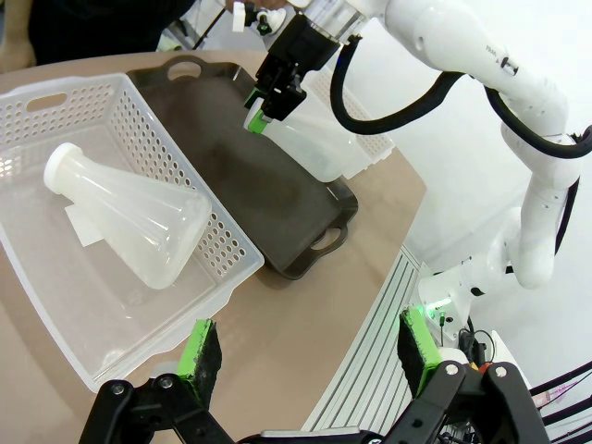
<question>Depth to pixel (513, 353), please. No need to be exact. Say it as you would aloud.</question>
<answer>sixty-four inches</answer>
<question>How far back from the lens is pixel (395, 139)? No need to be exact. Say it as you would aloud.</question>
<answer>sixty-four inches</answer>
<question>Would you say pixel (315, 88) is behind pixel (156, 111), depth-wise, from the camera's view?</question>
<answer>yes</answer>
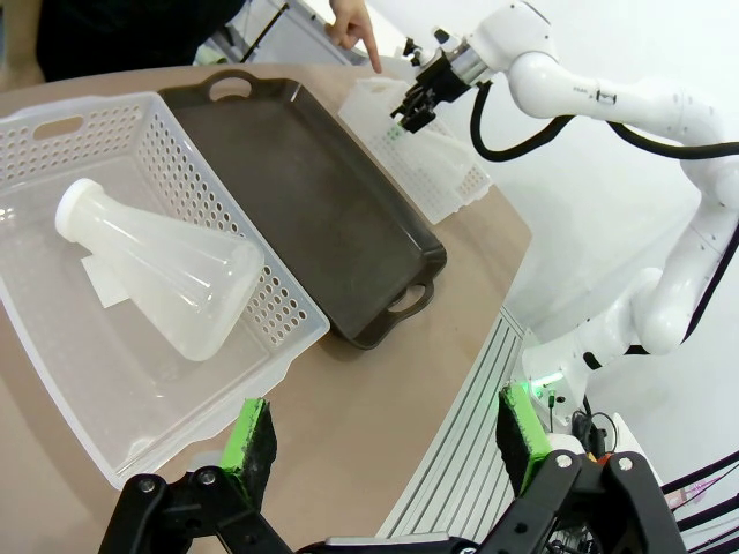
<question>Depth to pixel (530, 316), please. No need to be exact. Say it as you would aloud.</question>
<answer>seventy inches</answer>
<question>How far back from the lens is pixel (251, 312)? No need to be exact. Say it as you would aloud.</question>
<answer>fifteen inches</answer>
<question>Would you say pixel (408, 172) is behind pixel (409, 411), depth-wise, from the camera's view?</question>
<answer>yes</answer>
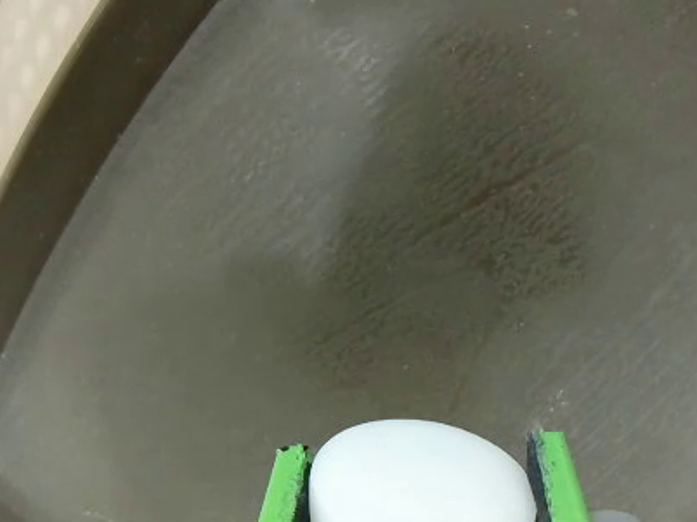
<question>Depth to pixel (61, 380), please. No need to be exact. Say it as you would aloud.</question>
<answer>nine inches</answer>
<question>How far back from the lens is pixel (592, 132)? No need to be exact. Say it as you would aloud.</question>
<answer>six inches</answer>
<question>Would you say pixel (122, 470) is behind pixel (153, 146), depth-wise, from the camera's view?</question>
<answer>yes</answer>
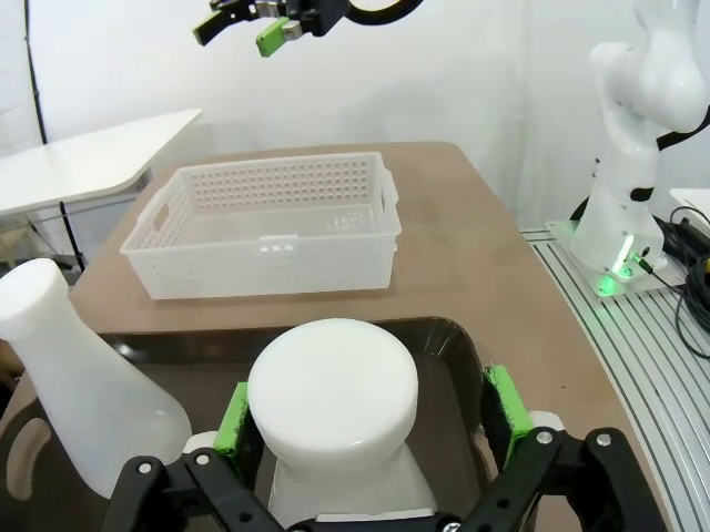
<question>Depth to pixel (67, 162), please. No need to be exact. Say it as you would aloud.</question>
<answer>thirty-four inches</answer>
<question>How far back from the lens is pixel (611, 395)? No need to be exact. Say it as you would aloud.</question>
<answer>twelve inches</answer>
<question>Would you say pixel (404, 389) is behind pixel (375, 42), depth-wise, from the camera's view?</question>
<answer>no</answer>
